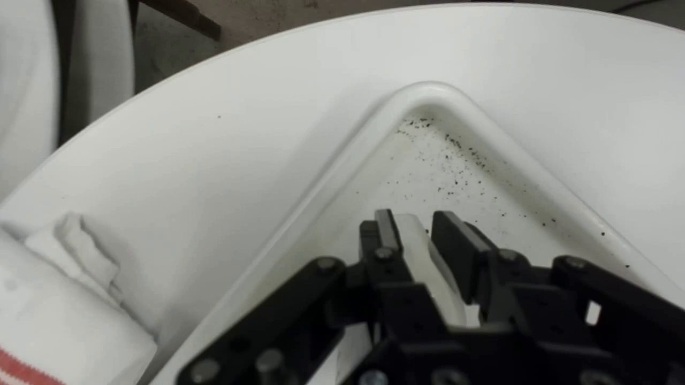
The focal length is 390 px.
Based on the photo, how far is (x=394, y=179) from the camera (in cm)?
25.4

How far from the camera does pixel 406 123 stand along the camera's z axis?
0.24m

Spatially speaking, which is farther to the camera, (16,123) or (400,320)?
(16,123)

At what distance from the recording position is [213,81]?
0.26 m

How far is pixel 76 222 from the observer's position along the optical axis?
0.882ft

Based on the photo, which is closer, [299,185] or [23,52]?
[299,185]

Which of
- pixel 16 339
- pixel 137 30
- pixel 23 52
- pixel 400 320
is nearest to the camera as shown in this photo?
pixel 400 320

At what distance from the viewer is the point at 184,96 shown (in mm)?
261

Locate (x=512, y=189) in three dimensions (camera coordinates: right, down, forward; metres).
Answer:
(0.109, -0.002, 0.250)

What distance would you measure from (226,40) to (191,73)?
850mm

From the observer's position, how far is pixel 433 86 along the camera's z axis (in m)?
0.22

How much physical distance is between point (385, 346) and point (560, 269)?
0.06m

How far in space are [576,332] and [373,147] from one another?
15.7 centimetres

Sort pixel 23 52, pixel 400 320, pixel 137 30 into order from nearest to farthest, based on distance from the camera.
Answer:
pixel 400 320 → pixel 23 52 → pixel 137 30

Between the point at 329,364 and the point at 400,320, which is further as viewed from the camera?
the point at 329,364

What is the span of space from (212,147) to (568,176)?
238 millimetres

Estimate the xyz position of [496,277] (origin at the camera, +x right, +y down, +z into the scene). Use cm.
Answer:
(4.5, 2.5, 11.4)

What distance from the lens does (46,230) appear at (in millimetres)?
260

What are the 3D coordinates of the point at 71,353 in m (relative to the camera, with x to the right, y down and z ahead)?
(-0.170, 0.102, 0.247)

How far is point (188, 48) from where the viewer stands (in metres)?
1.03

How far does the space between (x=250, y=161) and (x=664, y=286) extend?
0.27 metres

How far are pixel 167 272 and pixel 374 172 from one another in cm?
16.1

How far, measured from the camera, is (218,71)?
10.17 inches
